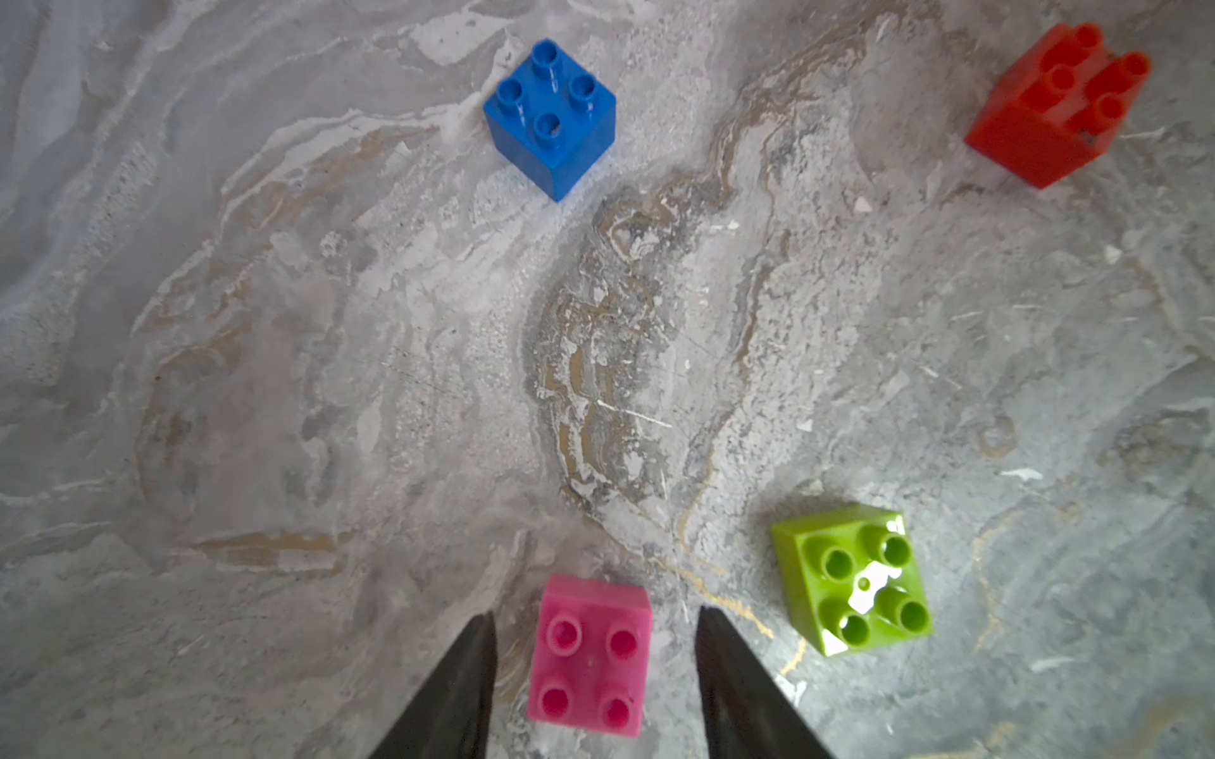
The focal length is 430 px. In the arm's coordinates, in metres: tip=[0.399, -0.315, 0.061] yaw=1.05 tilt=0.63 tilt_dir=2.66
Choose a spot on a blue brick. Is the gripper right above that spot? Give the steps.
Blue brick: pixel (552, 115)
Spot straight below the gripper: (599, 594)
Gap right in the picture ≈ -0.013 m
Gap up in the picture ≈ 0.134 m
Picture right, in the arm's axes = (cos(yaw), sin(yaw)) = (cos(1.05), sin(1.05)) = (0.498, 0.867)
Picture up, in the arm's axes = (-sin(yaw), cos(yaw)) = (-0.867, 0.498)
Move = gap right × picture right + gap up × picture up = -0.013 × (0.498, 0.867) + 0.134 × (-0.867, 0.498) = (-0.123, 0.055) m
New position = tip + move = (0.399, -0.315) + (-0.123, 0.055) = (0.276, -0.260) m
Length of the move = √((-0.123)² + 0.055²) = 0.135 m
Lined up (within 0.02 m)? 0.135 ≥ 0.02, so no
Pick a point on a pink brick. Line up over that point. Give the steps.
Pink brick: pixel (590, 653)
Spot straight below the gripper: (599, 594)
Gap right in the picture ≈ -0.003 m
Gap up in the picture ≈ -0.015 m
Picture right, in the arm's axes = (cos(yaw), sin(yaw)) = (cos(1.05), sin(1.05)) = (0.498, 0.867)
Picture up, in the arm's axes = (-sin(yaw), cos(yaw)) = (-0.867, 0.498)
Move = gap right × picture right + gap up × picture up = -0.003 × (0.498, 0.867) + (-0.015) × (-0.867, 0.498) = (0.012, -0.010) m
New position = tip + move = (0.399, -0.315) + (0.012, -0.010) = (0.411, -0.325) m
Length of the move = √(0.012² + (-0.010)²) = 0.016 m
Lined up to begin with (within 0.02 m)? 0.016 < 0.02, so yes
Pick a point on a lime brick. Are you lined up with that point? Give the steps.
Lime brick: pixel (852, 577)
Spot straight below the gripper: (599, 594)
Gap right in the picture ≈ 0.069 m
Gap up in the picture ≈ 0.005 m
Picture right, in the arm's axes = (cos(yaw), sin(yaw)) = (cos(1.05), sin(1.05)) = (0.498, 0.867)
Picture up, in the arm's axes = (-sin(yaw), cos(yaw)) = (-0.867, 0.498)
Move = gap right × picture right + gap up × picture up = 0.069 × (0.498, 0.867) + 0.005 × (-0.867, 0.498) = (0.030, 0.062) m
New position = tip + move = (0.399, -0.315) + (0.030, 0.062) = (0.429, -0.253) m
Length of the move = √(0.030² + 0.062²) = 0.069 m
Lined up (within 0.02 m)? 0.069 ≥ 0.02, so no
